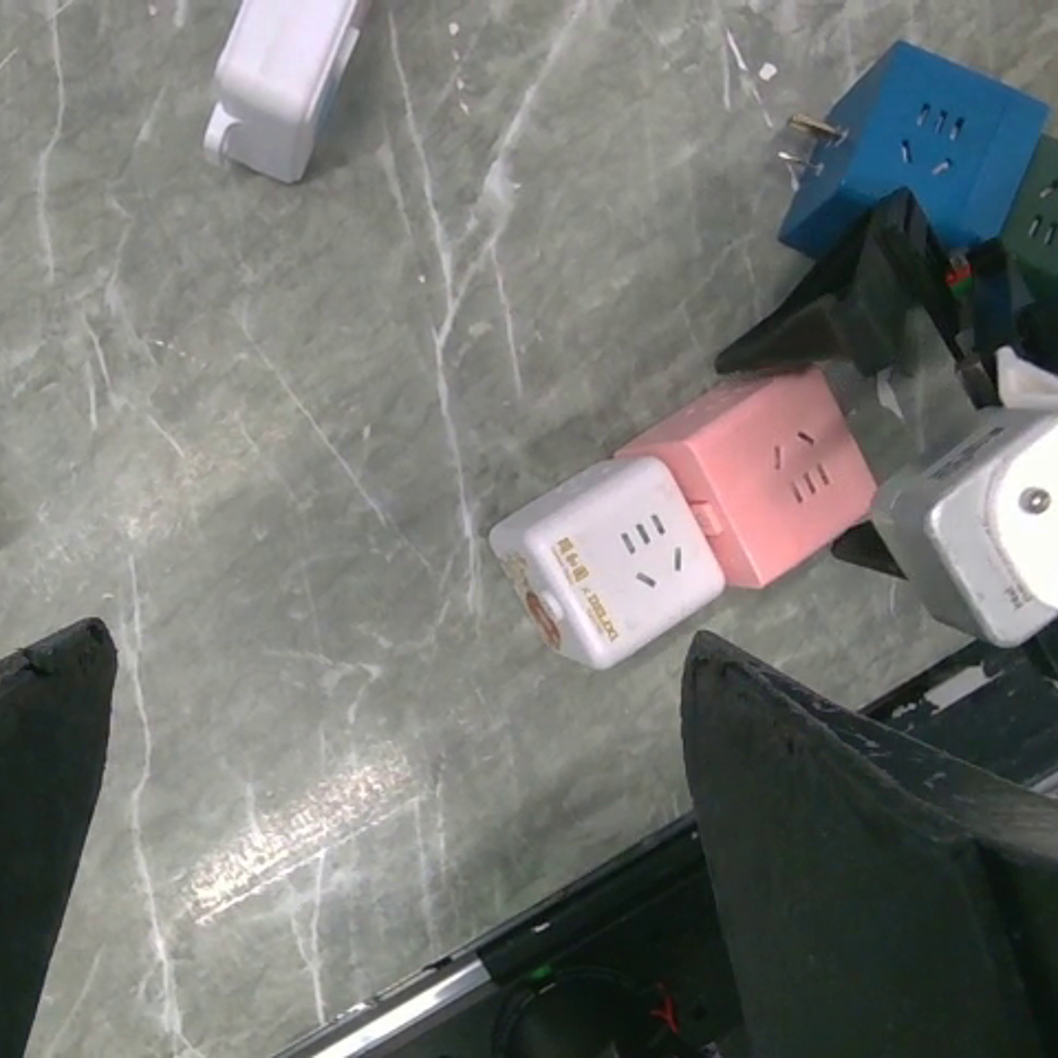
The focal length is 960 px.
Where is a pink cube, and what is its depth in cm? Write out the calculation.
Location: (759, 450)
Edge pixels: (695, 515), (843, 419)
Size in the image = √((843 − 695)² + (515 − 419)²) = 176 px
Physical size ≈ 6.1 cm
Depth = focal length × physical size ÷ size in the image = 960 × 6.1 ÷ 176 = 33.3 cm
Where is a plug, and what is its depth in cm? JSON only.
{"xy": [929, 131], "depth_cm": 32.6}
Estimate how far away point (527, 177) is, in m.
0.370
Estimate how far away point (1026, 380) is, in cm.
22.5
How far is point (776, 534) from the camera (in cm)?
32.6
